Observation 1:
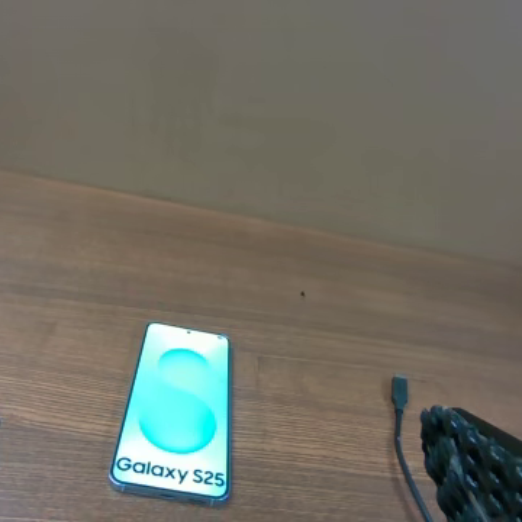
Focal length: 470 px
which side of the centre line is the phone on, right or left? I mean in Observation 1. left
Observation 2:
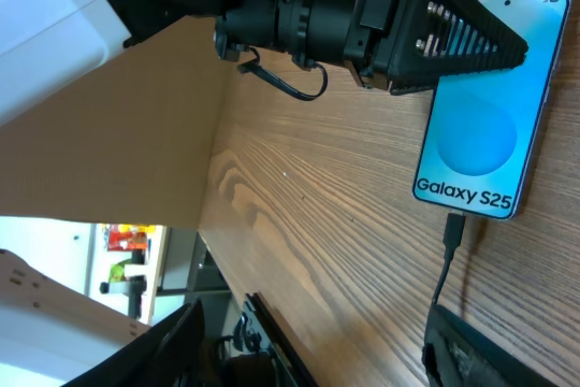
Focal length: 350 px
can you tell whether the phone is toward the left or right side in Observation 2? right
